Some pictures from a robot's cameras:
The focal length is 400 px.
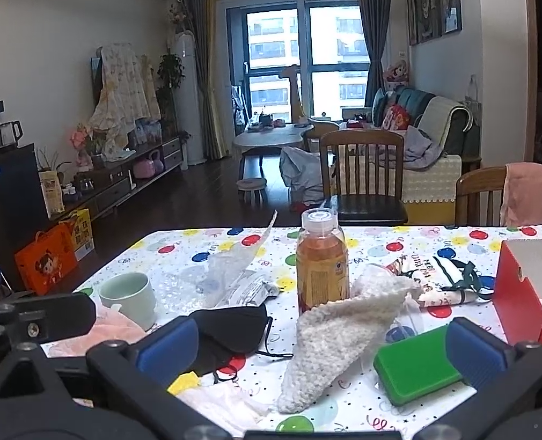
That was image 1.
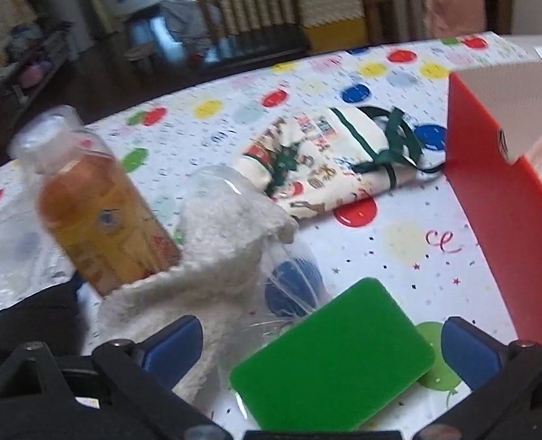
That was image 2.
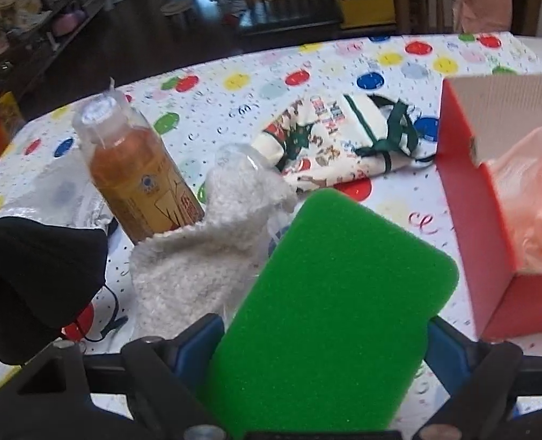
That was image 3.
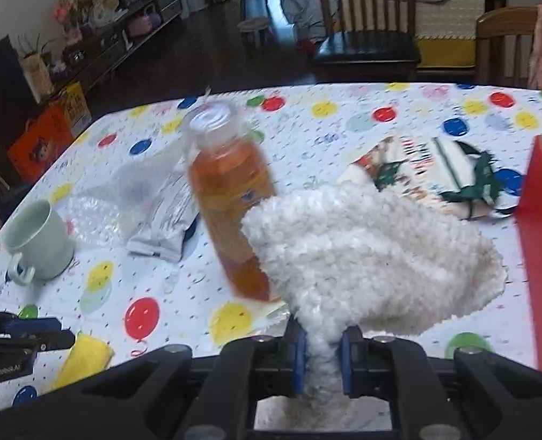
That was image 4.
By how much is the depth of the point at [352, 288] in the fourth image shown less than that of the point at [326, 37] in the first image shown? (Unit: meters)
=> 4.56 meters
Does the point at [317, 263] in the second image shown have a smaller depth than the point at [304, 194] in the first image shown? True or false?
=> true
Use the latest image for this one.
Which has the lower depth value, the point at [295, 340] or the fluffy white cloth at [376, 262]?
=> the point at [295, 340]
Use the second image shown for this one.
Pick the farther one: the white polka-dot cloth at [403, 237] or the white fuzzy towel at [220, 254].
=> the white polka-dot cloth
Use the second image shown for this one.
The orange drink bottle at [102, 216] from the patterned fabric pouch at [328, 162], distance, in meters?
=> 0.21 meters
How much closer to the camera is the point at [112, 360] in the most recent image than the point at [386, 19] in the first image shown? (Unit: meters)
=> 3.94 meters
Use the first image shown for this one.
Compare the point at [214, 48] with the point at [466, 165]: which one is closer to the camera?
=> the point at [466, 165]
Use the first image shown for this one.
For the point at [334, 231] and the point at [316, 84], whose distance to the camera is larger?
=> the point at [316, 84]
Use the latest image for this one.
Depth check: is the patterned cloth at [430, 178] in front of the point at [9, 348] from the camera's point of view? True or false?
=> false
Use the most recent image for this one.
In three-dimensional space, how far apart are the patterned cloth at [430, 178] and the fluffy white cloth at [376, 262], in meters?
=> 0.30 meters
